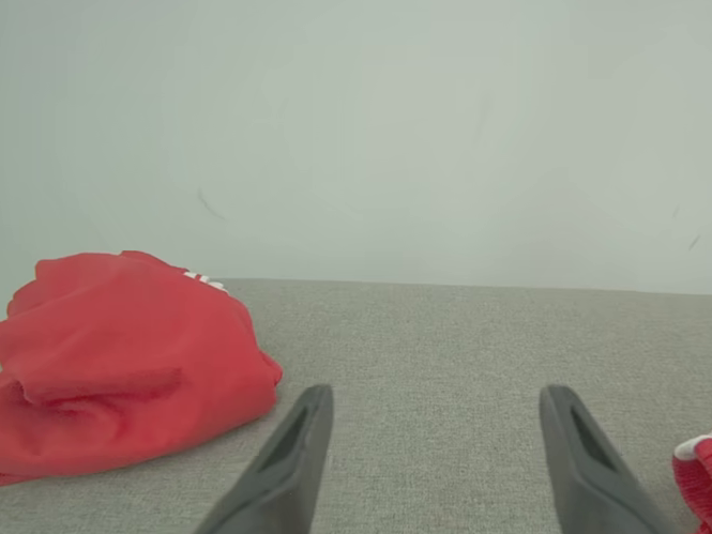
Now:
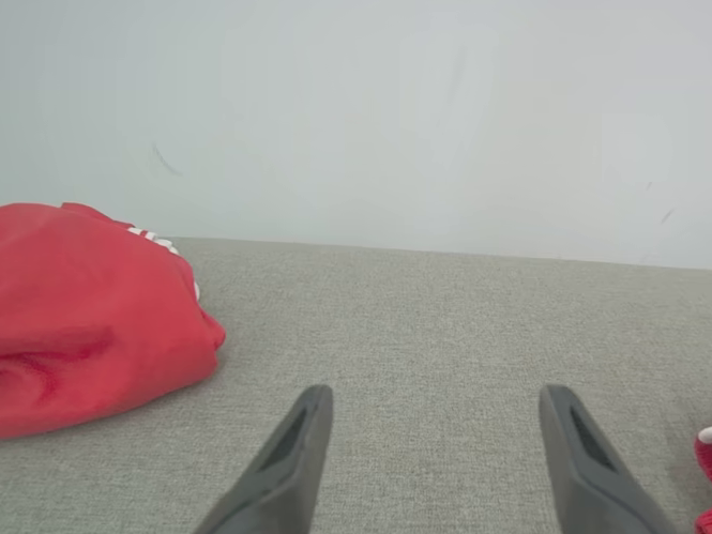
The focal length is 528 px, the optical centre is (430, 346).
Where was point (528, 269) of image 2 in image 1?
[561, 300]
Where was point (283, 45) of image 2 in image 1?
[319, 95]
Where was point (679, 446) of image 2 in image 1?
out of view
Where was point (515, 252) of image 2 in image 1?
[544, 282]
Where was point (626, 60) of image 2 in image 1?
[648, 96]
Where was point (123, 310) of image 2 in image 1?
[190, 352]
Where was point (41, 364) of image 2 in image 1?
[114, 404]
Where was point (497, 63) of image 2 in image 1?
[522, 104]
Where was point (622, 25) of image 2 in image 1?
[643, 63]
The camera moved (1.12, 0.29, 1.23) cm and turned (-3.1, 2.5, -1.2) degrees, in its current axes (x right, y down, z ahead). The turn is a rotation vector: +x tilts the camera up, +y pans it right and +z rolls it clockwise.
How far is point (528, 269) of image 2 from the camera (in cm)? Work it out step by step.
Same point in image 1: (561, 300)
Lens distortion: small
With the camera's turn undone = (561, 300) rotated by (3.1, -2.5, 1.2) degrees = (539, 274)
Disparity in x = 539 − 528 = 11 px
Pixels from centre = 539 − 430 = 109 px
Depth = (focal length × move right − pixels from centre × move ahead) / disparity = (528 × 1.12 − 109 × 1.23) / 11 = (591.36 − 134.07) / 11 = 457.29 / 11 = 41.6 cm
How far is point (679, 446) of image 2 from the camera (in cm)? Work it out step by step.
Same point in image 1: out of view, so can't triangulate
Depth by eye ≈ 24.8 cm
